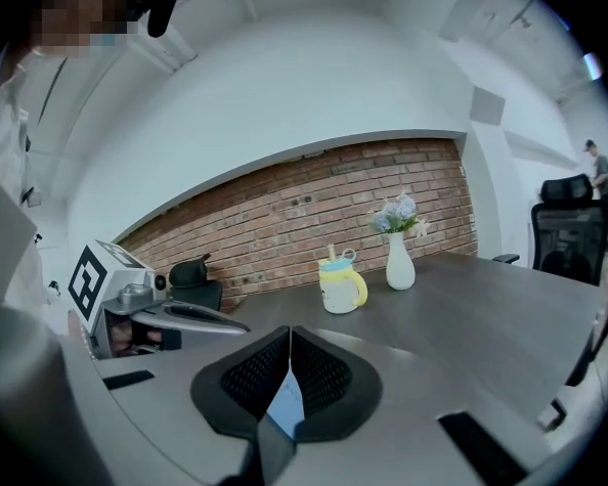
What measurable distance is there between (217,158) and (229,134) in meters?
0.149

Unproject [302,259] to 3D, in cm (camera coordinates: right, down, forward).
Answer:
(-0.8, 9.0, 83.4)

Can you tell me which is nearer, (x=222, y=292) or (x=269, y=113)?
(x=269, y=113)

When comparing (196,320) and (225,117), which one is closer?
(196,320)

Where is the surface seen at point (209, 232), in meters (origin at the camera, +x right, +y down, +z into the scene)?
(-0.592, -0.070, 0.867)

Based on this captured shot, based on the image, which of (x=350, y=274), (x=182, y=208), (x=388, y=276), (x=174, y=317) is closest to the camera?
(x=174, y=317)

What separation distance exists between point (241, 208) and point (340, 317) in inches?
30.13

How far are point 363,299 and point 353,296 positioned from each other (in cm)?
5.4

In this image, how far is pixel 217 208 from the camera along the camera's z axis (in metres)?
0.856

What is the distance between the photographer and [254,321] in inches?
20.02

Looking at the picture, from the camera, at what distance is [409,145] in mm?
762

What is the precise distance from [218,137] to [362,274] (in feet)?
3.575

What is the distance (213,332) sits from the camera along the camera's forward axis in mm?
106

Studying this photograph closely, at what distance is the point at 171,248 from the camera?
0.893 metres

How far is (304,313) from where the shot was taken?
51.0 cm

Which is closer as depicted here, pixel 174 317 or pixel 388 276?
pixel 174 317

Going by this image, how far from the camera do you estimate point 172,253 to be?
0.895 meters

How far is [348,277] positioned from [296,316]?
227 mm

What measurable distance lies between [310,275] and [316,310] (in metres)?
0.324

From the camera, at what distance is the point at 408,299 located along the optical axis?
1.385ft

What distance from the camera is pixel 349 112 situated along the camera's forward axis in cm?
65.1

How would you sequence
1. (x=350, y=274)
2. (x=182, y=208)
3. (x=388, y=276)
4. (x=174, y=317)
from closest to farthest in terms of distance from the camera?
(x=174, y=317) < (x=350, y=274) < (x=388, y=276) < (x=182, y=208)

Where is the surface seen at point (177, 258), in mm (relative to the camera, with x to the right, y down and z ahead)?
(-896, 100, 892)
